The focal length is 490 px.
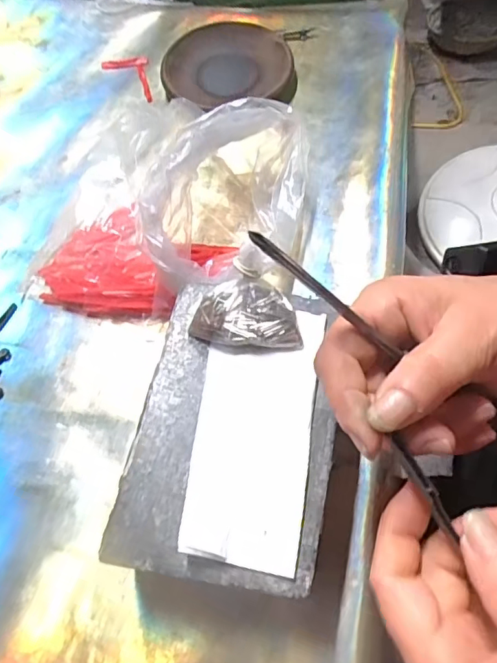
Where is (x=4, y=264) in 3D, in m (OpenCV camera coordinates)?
(-0.185, -0.051, 0.372)

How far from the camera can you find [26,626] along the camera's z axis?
264 mm

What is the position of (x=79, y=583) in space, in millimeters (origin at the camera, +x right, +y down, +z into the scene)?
(-93, 139, 271)

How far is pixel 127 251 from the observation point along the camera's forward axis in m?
0.33

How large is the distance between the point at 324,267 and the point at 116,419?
180 millimetres

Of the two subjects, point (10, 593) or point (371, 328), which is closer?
point (371, 328)

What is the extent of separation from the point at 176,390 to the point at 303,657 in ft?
0.50

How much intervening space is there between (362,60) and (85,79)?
0.847ft

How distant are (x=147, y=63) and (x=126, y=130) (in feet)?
0.52

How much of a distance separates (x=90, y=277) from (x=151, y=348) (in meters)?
0.06

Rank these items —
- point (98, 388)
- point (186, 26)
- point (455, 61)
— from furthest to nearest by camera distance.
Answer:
point (455, 61) → point (186, 26) → point (98, 388)

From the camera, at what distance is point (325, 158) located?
39.8 cm

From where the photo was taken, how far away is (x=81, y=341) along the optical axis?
337mm

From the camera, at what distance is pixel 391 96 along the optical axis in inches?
16.35

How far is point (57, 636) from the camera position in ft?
0.86

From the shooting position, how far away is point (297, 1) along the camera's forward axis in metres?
0.50

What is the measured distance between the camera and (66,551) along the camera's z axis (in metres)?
0.28

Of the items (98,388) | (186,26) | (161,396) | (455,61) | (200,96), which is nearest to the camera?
(161,396)

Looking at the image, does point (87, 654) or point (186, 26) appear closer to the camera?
point (87, 654)

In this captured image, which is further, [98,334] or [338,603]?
[98,334]

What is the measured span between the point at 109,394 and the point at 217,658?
0.16 metres

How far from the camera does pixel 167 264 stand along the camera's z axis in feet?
0.98

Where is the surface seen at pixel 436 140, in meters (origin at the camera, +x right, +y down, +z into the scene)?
(0.429, -0.436, 1.121)
